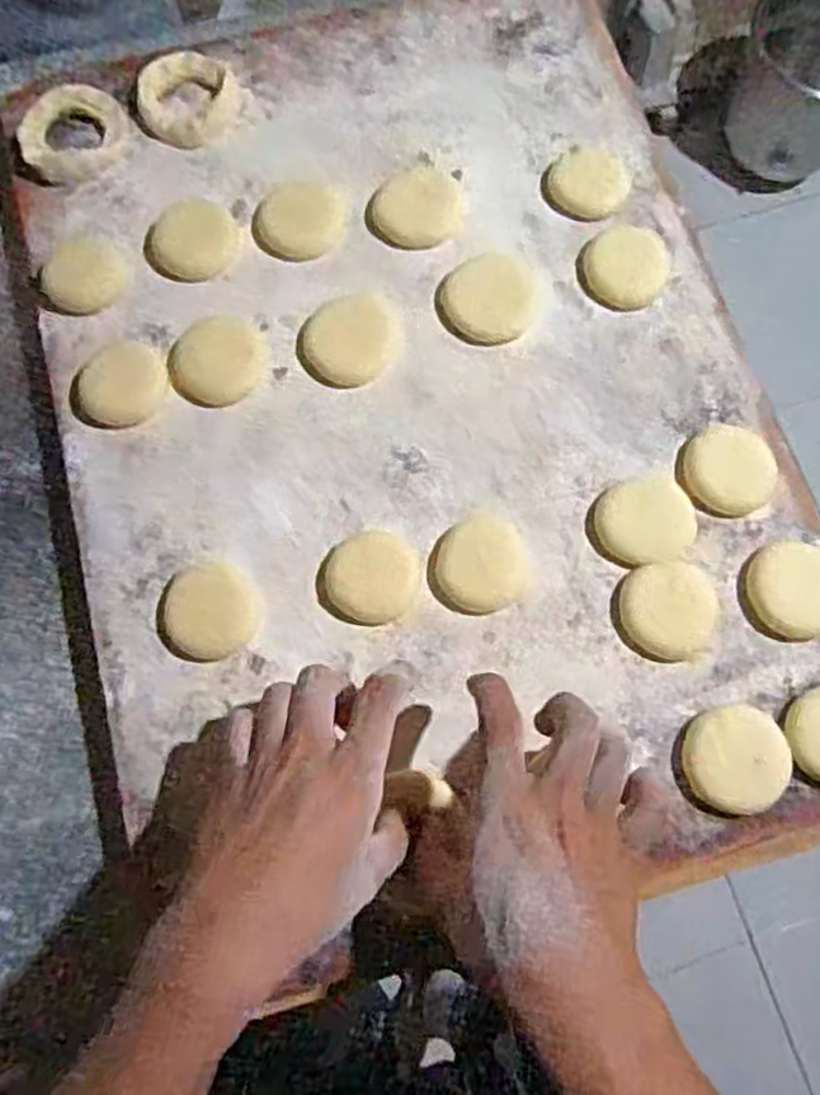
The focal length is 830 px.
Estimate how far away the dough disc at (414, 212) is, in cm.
54.2
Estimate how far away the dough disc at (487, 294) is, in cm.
52.5
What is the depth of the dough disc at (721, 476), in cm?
49.4
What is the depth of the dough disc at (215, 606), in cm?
46.4
